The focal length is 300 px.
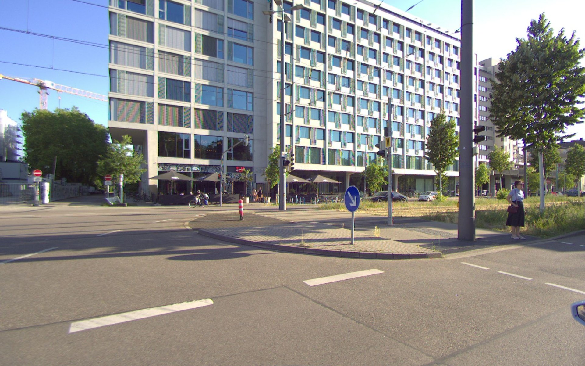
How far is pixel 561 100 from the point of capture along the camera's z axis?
10793 millimetres

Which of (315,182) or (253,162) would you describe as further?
(315,182)

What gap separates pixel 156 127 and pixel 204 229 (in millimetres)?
31708

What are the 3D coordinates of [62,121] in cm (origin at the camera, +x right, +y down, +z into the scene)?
(-5730, -1518, 7412)

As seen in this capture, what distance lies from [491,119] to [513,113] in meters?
1.81

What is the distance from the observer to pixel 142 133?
39336 millimetres

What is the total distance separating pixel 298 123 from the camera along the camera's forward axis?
43.3 m

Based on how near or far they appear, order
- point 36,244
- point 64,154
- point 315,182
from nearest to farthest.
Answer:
point 36,244
point 315,182
point 64,154

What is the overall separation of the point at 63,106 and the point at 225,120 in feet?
219

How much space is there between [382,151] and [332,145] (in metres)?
35.8

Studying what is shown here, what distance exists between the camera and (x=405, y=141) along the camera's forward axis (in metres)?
54.9

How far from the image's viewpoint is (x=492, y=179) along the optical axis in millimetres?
69338

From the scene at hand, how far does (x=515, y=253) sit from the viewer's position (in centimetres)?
666

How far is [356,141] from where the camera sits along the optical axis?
49.1 m

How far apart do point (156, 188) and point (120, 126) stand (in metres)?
7.82

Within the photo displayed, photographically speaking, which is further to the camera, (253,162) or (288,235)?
(253,162)

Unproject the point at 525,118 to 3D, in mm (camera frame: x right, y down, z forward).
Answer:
(8658, -2399, 11253)

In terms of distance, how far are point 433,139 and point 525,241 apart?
19322 millimetres

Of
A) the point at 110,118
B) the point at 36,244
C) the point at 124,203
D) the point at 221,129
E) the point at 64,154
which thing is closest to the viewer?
the point at 36,244

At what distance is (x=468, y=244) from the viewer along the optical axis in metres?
7.63

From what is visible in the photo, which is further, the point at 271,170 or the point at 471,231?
the point at 271,170

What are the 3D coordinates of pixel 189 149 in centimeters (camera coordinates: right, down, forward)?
(-1317, -429, 3774)

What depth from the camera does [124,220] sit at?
1148 cm
